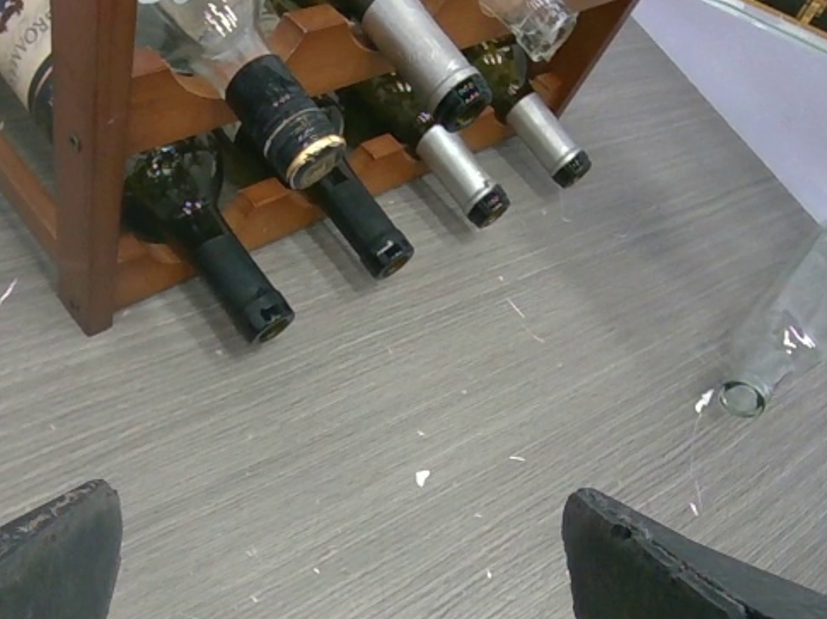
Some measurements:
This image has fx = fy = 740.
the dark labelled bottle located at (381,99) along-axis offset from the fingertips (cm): 38.7
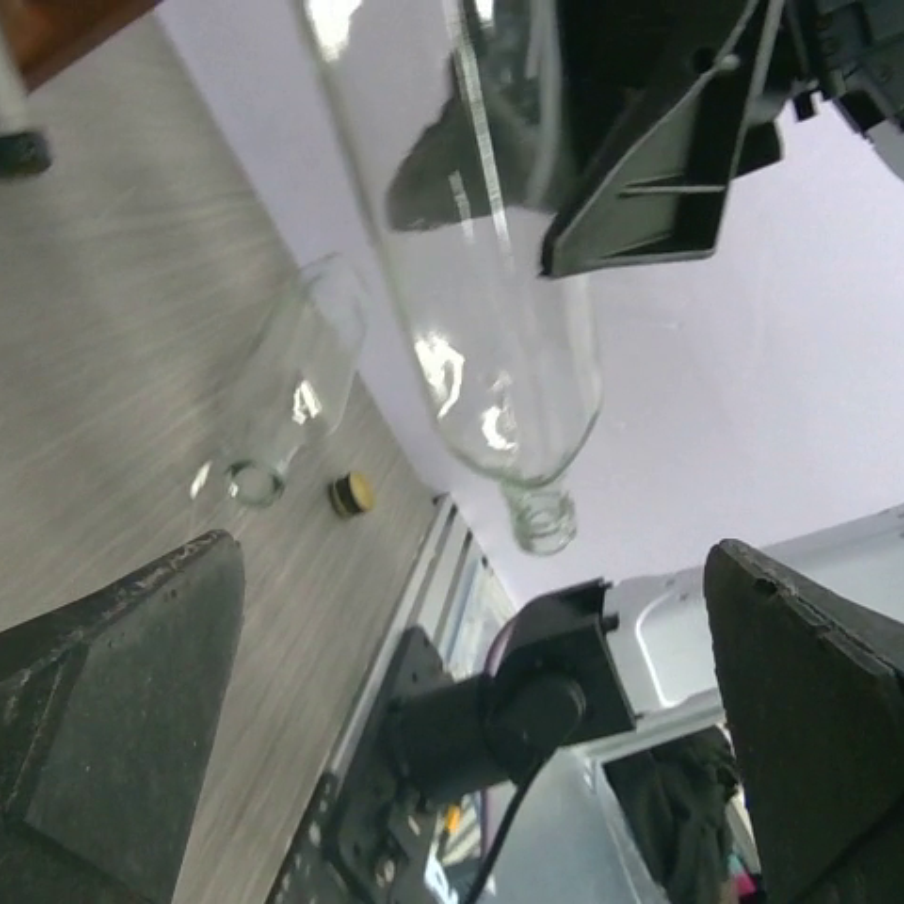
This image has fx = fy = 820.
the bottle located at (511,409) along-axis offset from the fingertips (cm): 11.0
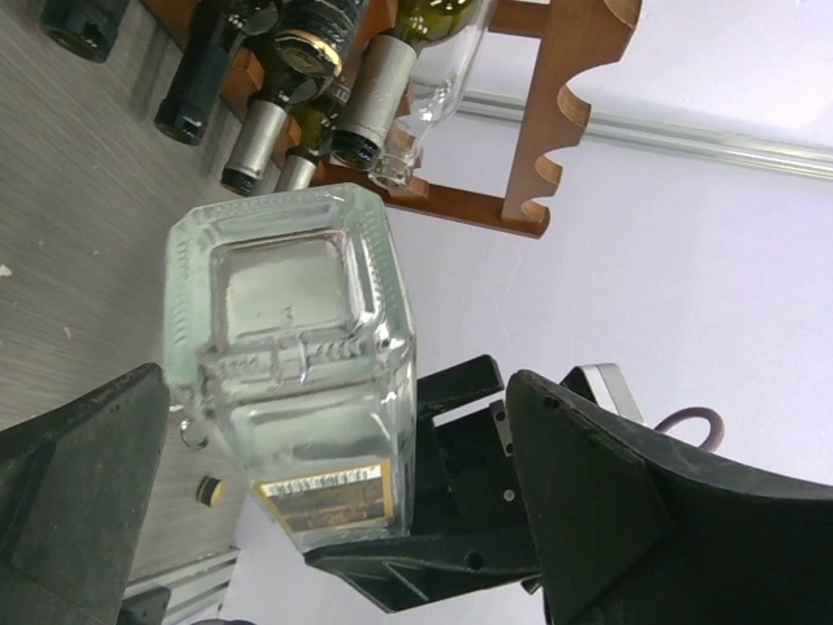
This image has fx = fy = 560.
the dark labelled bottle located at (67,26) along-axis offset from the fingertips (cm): 16.4
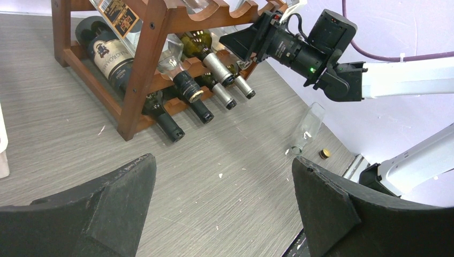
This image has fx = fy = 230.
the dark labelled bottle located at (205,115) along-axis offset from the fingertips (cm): 26.8
